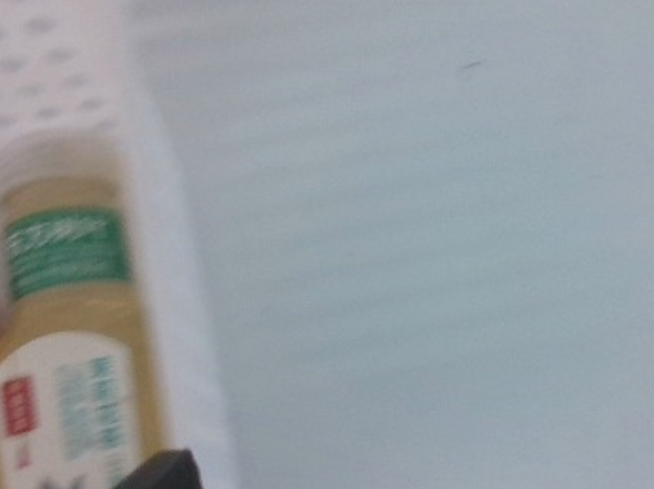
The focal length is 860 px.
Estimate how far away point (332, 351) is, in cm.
35.1
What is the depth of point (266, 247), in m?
0.361
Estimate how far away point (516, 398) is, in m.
0.348
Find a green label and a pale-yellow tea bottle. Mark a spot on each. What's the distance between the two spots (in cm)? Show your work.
Green label: at (65, 241), depth ≈ 30.0 cm
Pale-yellow tea bottle: at (69, 393), depth ≈ 27.4 cm
Difference in the image plane ≈ 5.1 cm
Depth difference = 30.0 − 27.4 = 2.6 cm
Total distance = √(difference in the image plane² + depth difference²) = √(5.1² + 2.6²) = 5.7 cm
